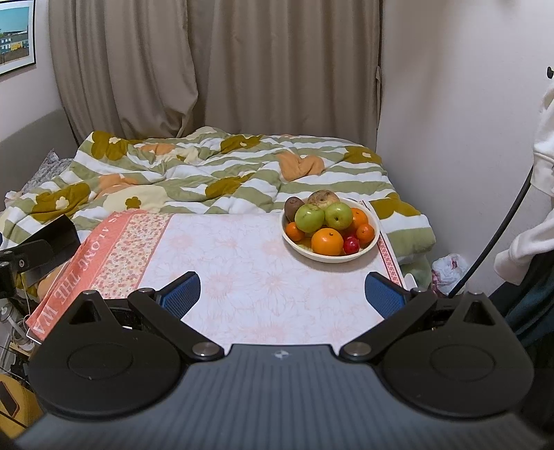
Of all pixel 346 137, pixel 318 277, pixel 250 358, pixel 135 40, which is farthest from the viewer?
pixel 346 137

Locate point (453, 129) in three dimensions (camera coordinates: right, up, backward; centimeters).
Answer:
(63.9, 30.5, -75.7)

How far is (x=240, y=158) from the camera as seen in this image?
122.3 centimetres

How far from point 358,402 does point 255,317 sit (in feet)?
1.156

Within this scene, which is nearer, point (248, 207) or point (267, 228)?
point (267, 228)

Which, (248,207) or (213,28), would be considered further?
(213,28)

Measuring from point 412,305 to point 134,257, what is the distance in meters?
0.513

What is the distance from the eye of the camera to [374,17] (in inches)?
42.87

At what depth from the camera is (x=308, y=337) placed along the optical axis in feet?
1.103

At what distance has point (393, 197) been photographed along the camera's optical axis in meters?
0.875

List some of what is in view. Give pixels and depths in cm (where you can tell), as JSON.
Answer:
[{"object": "kiwi", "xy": [293, 208], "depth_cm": 49.5}, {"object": "cream bowl", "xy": [360, 254], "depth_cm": 42.7}, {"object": "floral cloth", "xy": [242, 273], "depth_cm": 43.6}, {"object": "striped flowered duvet", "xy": [208, 173], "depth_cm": 107.8}, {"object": "orange band", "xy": [104, 249]}, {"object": "brown fruit", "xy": [324, 198], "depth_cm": 51.7}]

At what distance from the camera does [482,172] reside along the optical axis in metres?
0.633

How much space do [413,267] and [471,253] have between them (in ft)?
0.795

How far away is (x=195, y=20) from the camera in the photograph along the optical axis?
3.745 feet

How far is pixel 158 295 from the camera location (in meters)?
0.093

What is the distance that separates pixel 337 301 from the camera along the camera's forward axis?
388mm

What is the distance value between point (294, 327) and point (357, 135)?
152.0cm

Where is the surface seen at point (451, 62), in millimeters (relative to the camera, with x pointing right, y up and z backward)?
(635, 555, -674)
